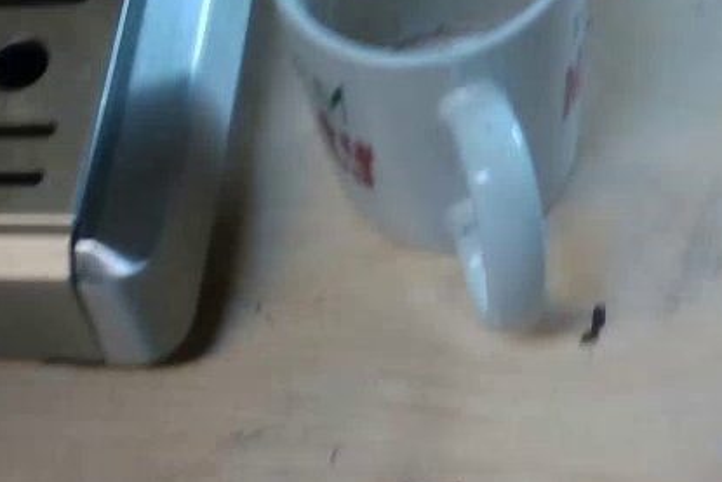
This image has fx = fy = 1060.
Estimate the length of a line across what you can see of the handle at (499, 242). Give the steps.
Real size ≈ 6.8 cm
Edge pixels: (474, 85), (514, 328)
Size in pixels = √((514 - 474)² + (328 - 85)²) = 246 px
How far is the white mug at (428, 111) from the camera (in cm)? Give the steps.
Real size ≈ 8.0 cm
Edge pixels: (315, 111), (580, 111)
Size in pixels = 580 - 315 = 265 px
Distance = focal length · real size / size in pixels = 1060 · 8.0 / 265 = 32.0 cm
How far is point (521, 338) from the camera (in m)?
0.323
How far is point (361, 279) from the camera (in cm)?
34.0
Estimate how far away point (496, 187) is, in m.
0.252
